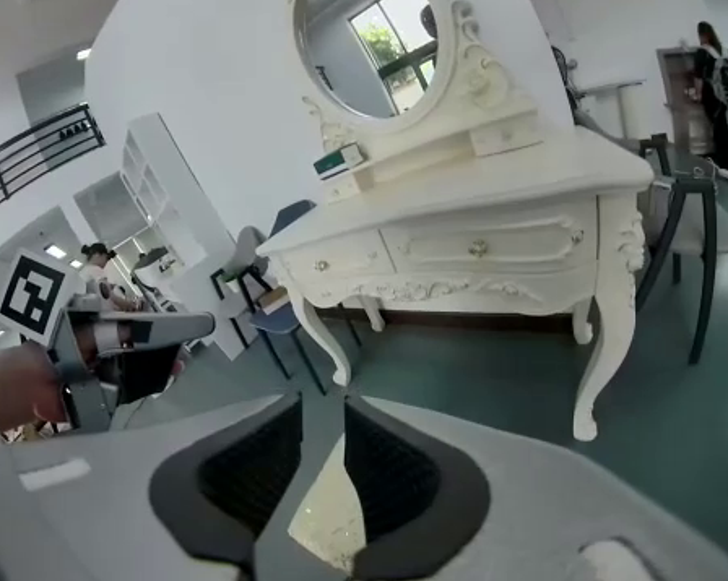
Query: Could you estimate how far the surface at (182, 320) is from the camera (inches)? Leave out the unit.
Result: 6.9
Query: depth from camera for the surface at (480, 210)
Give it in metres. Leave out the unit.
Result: 0.370
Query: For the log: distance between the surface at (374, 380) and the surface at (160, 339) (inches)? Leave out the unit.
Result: 40.9
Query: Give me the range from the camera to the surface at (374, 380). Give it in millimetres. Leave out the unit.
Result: 1107
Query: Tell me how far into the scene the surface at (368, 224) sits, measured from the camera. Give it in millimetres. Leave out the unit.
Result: 507
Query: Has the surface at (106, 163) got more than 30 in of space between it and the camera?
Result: yes
